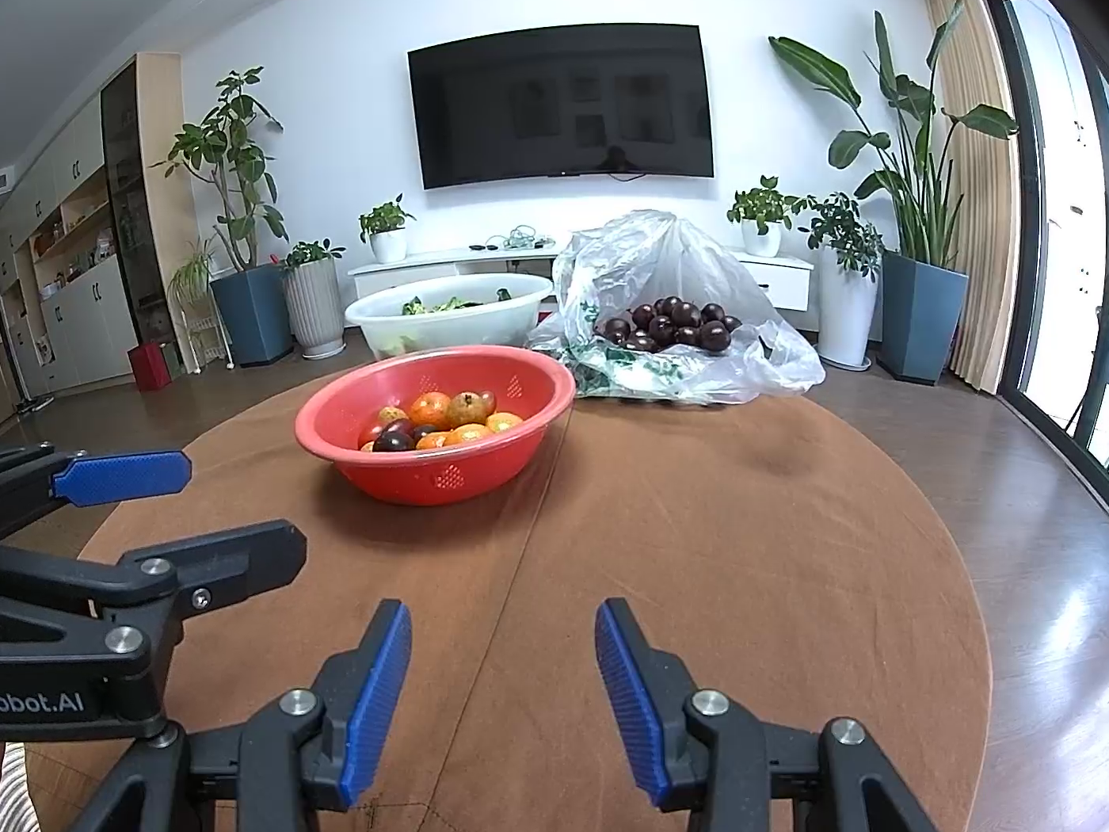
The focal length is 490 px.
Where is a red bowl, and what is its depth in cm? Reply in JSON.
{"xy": [532, 386], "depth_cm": 37.1}
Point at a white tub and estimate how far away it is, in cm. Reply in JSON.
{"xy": [506, 322], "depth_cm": 45.9}
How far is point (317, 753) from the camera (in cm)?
6.7
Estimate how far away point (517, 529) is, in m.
0.29
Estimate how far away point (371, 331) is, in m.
0.47
